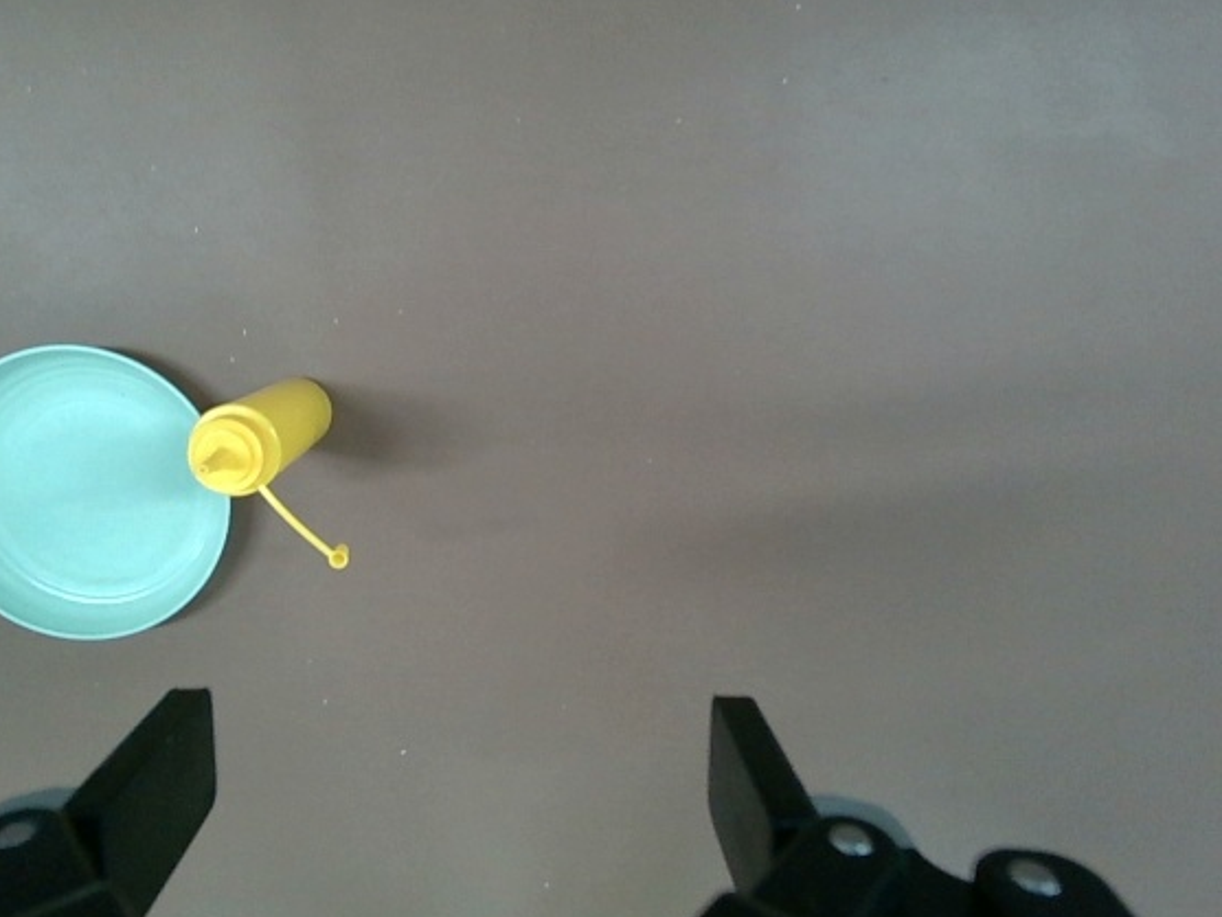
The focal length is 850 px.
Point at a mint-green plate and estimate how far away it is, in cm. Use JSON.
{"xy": [69, 512], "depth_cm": 57.1}
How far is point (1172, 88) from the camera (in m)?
0.55
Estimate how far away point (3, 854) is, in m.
0.10
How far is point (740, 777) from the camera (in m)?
0.13
